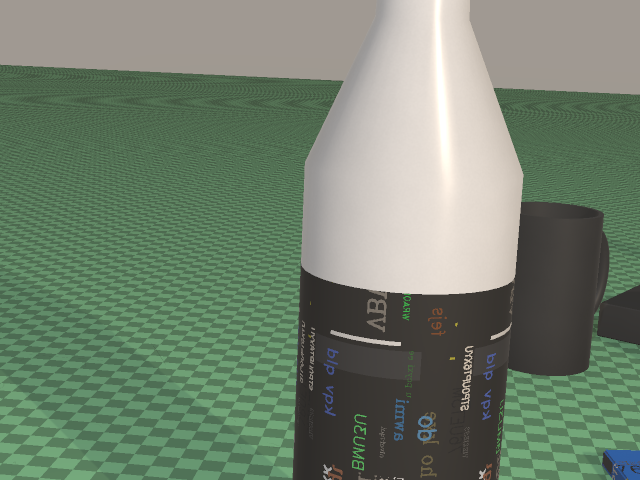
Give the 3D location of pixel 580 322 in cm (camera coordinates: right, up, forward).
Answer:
(18.3, -5.8, 71.1)

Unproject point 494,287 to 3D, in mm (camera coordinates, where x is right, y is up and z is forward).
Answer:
(58, -16, 335)

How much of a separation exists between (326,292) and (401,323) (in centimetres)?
2.8

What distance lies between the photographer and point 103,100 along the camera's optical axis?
305.4cm

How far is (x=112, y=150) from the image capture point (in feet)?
6.129

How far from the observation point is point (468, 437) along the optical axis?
0.341m

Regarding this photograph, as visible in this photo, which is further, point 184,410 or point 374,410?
point 184,410

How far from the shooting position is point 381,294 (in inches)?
12.83

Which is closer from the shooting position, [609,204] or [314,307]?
[314,307]

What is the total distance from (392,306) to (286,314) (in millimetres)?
518

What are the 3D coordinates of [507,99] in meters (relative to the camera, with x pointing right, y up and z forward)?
(0.735, 0.551, 3.963)

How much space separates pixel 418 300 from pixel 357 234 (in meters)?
0.029

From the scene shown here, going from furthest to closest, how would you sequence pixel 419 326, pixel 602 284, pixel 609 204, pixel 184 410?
1. pixel 609 204
2. pixel 602 284
3. pixel 184 410
4. pixel 419 326

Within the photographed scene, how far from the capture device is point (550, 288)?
2.297 feet

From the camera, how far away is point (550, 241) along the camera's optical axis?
0.694 metres

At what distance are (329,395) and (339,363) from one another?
0.013 m

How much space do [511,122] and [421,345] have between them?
262.3 cm

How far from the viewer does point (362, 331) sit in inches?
13.02

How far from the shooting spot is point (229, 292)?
0.901 meters

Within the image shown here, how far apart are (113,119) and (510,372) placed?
1904 millimetres

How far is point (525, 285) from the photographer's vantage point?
27.83 inches

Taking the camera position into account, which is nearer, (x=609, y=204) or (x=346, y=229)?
(x=346, y=229)

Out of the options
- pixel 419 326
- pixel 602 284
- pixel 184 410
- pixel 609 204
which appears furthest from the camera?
pixel 609 204
